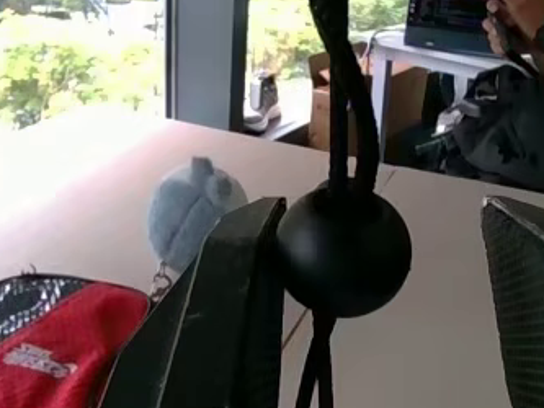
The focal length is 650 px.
Q: How far off is the small grey plush located at (195, 208) from whoever took this picture?
A. 412mm
B. 1566mm
C. 212mm
D. 804mm
A: A
Q: Is pixel (33, 288) in excess of 800mm from the lens?
A. Yes
B. No
A: B
Q: Determine whether pixel (229, 253) is positioned farther from the camera than pixel (15, 297).
A. Yes
B. No
A: B
Q: What's the depth to pixel (543, 80)?
A. 875mm
B. 1503mm
C. 510mm
A: A
Q: Distance of pixel (169, 335) from the lens?
A. 70mm
B. 114mm
C. 300mm
D. 185mm
A: A
Q: How far is it from the small grey plush located at (195, 208) over to pixel (40, 399)?
A. 149mm
B. 105mm
A: A
Q: From the camera, how far is pixel (40, 399)?
A. 1402mm
B. 143mm
C. 306mm
D. 655mm
A: C
